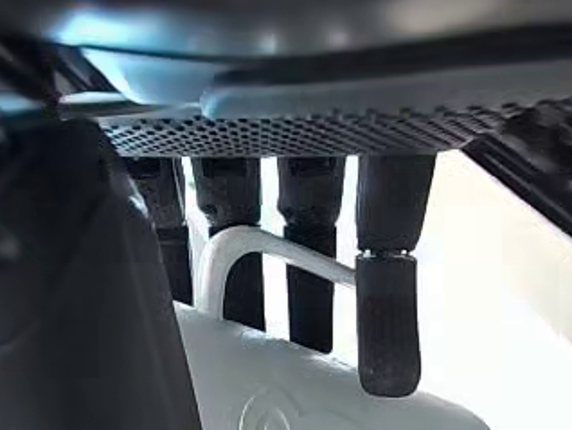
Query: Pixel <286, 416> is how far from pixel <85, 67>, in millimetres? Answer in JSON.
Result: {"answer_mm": 85}
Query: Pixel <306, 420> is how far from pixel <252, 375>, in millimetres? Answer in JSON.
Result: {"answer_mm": 15}
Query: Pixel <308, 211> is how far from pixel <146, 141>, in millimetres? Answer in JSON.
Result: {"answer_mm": 66}
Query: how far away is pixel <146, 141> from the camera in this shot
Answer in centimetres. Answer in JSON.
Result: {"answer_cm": 8.2}
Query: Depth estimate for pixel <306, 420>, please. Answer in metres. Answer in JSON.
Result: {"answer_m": 0.114}
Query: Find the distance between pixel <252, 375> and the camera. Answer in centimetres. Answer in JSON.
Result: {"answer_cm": 11.5}
